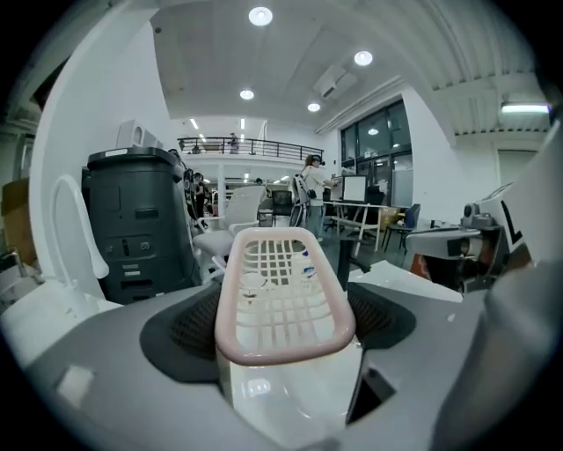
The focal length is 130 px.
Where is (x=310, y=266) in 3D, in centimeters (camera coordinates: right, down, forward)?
(6.6, 10.7, 32.5)

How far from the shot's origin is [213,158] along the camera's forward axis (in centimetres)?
479.8

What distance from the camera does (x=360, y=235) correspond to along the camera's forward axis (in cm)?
174.8

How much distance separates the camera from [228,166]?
5.244 metres

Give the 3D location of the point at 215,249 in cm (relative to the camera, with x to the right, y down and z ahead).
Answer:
(-47.3, 17.5, 84.4)

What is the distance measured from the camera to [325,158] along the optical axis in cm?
619.3

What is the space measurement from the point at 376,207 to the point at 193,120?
280.55 inches

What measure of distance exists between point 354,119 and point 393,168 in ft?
8.313

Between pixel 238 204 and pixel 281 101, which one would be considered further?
pixel 281 101

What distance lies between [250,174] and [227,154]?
1312 mm

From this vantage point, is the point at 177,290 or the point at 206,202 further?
the point at 206,202

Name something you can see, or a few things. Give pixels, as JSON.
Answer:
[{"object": "tray", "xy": [282, 299]}]

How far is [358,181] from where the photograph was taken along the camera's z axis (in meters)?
1.934

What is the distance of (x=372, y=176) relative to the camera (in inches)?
173.72

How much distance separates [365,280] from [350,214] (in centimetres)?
220.0

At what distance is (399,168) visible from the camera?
336.8 cm

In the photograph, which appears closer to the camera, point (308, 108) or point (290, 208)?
point (290, 208)

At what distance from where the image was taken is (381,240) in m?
2.372
